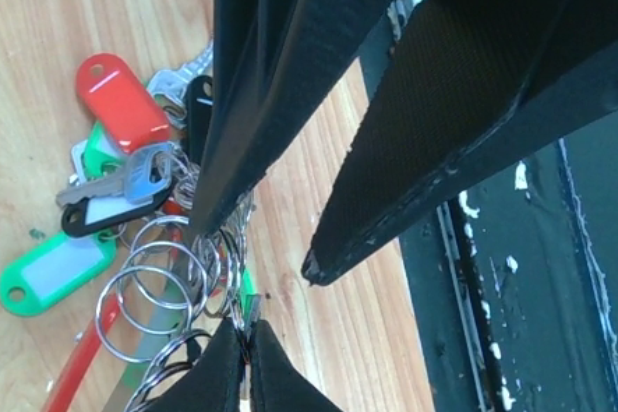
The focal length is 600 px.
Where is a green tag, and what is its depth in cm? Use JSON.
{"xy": [67, 260], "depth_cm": 23.3}
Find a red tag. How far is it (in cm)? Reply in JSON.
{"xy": [113, 92], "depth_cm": 24.3}
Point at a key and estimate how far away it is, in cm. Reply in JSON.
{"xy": [170, 78], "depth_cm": 25.6}
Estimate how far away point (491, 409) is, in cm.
29.4
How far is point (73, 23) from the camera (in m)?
0.249
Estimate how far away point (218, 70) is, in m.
0.136
